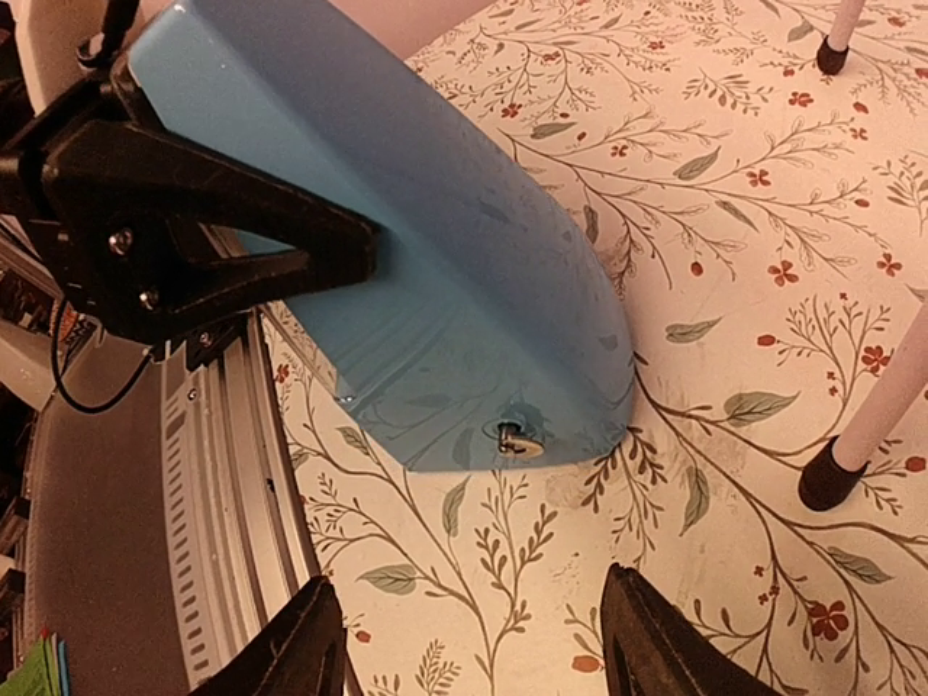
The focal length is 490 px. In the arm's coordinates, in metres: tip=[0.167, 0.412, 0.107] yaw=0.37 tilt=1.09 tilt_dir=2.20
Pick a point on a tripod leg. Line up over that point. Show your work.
Tripod leg: pixel (830, 477)
Where the gripper would land: (588, 607)
Error right in the image ≈ 0.094 m
Error up in the image ≈ 0.025 m
Image right, in the arm's axes = (cos(yaw), sin(yaw)) = (cos(0.37), sin(0.37)) = (0.932, 0.362)
Image up, in the arm's axes = (-sin(yaw), cos(yaw)) = (-0.362, 0.932)
Move = error right × image right + error up × image up = 0.094 × (0.932, 0.362) + 0.025 × (-0.362, 0.932) = (0.079, 0.057) m
New position = tip + move = (0.167, 0.412) + (0.079, 0.057) = (0.246, 0.469) m
Length of the move = √(0.079² + 0.057²) = 0.097 m
Already lined up (within 0.02 m)? 0.097 ≥ 0.02, so no
